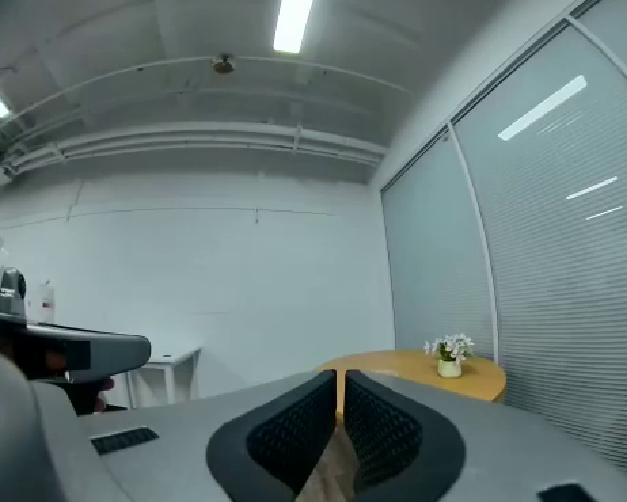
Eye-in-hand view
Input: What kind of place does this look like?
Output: An indoor room with glass partitions
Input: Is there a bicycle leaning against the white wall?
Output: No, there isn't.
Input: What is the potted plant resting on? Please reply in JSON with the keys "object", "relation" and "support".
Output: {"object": "potted plant", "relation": "on", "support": "wooden table"}
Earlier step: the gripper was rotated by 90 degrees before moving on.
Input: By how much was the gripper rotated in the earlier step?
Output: The gripper was rotated by 90 degrees.
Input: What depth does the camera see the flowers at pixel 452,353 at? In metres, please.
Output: around 0.67 meters
